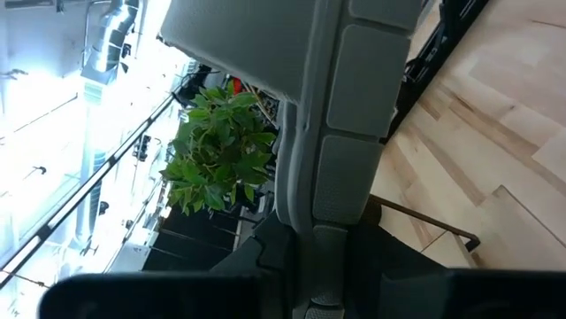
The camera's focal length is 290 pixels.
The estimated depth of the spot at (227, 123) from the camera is 47.5cm.
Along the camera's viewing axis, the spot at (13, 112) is 268.3cm out.
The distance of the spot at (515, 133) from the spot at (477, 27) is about 24.3cm.
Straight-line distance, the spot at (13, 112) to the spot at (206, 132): 331.8cm.
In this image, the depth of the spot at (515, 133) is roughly 36.9cm.
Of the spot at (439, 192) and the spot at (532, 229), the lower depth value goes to the spot at (532, 229).
